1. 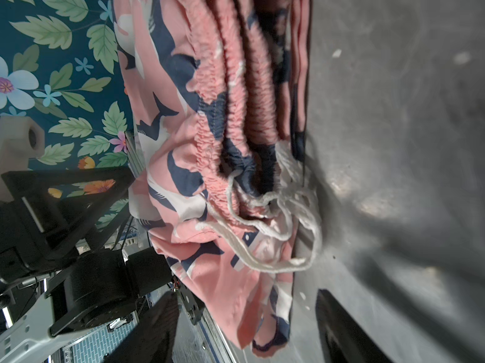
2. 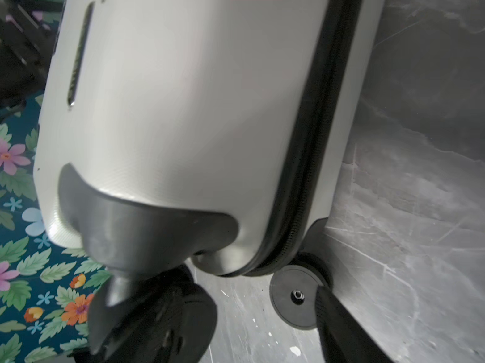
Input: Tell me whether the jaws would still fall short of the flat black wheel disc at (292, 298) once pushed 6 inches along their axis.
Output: no
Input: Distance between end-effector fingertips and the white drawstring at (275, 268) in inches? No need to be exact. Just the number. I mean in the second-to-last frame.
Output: 1
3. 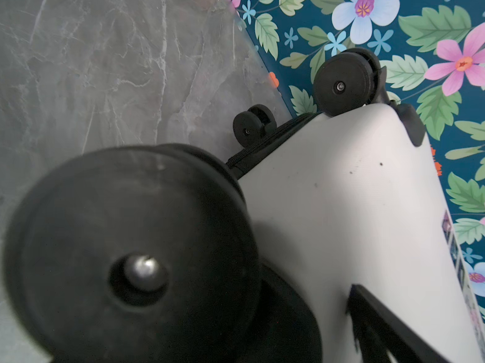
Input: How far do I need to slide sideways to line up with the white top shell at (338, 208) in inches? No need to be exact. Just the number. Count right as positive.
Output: 2
